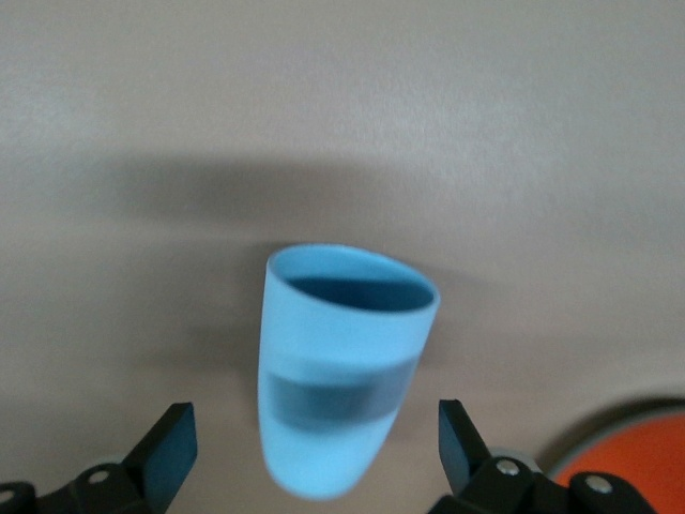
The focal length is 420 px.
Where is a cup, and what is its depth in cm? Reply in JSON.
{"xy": [348, 313], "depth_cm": 15.2}
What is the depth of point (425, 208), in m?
0.206
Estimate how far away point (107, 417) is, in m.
0.233
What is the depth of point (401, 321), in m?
0.160
